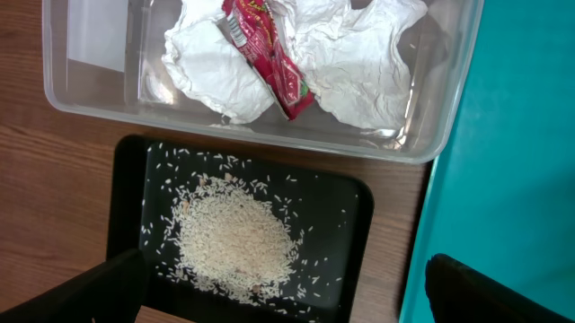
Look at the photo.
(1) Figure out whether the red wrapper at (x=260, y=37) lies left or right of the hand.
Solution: left
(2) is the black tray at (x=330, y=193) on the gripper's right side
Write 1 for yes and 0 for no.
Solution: 1
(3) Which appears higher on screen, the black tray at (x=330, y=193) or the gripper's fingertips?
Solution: the black tray at (x=330, y=193)
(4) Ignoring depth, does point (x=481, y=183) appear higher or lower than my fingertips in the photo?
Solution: higher
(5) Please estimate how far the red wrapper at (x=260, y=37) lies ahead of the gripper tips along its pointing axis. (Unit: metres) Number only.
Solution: 0.220
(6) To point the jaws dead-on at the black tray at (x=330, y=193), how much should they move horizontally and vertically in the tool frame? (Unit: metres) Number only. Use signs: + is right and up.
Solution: (0.043, -0.090)
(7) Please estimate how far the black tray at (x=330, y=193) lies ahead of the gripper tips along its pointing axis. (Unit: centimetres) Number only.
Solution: 18.7
